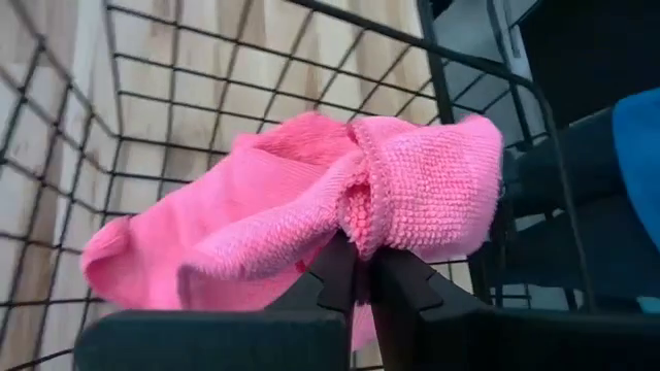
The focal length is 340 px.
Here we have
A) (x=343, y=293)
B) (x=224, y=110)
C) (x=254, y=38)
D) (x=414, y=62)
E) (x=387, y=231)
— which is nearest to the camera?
(x=343, y=293)

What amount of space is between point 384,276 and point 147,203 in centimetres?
19.0

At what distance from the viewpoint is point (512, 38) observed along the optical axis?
198.6 cm

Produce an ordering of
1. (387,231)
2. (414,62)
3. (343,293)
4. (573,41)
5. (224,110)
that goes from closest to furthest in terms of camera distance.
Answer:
(343,293) < (387,231) < (224,110) < (414,62) < (573,41)

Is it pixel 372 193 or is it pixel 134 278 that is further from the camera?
pixel 134 278

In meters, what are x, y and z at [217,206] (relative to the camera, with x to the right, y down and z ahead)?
(-0.061, 0.010, 0.177)

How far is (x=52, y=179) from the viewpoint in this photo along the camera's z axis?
196mm

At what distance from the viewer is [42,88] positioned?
0.679ft

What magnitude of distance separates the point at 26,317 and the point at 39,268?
25 mm

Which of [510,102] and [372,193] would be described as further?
[510,102]

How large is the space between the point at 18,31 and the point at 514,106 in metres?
2.11

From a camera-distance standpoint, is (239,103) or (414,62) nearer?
(239,103)

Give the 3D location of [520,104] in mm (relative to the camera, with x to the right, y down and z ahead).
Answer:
(1069, -476, 1883)

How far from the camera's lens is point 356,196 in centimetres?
9.5

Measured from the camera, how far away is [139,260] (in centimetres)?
18.7

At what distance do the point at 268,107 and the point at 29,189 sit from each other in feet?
0.52

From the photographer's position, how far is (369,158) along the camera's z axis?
93mm

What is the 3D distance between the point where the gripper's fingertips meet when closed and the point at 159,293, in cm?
13.6

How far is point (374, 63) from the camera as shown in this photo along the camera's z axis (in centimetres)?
33.6

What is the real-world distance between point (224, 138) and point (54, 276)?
13.2cm

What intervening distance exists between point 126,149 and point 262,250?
17.0 centimetres

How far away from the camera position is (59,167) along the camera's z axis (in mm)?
199

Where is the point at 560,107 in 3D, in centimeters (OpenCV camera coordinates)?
(119.6, -42.2, 173.1)

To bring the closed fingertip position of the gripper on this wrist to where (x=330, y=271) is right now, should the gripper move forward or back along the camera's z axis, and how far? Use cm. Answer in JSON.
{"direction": "back", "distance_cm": 3.6}

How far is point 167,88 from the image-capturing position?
0.790ft

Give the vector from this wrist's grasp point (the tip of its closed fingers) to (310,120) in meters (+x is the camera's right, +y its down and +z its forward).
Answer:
(-0.023, -0.060, 0.093)

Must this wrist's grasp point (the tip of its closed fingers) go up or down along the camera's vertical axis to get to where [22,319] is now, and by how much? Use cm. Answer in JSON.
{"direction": "down", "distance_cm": 5.1}
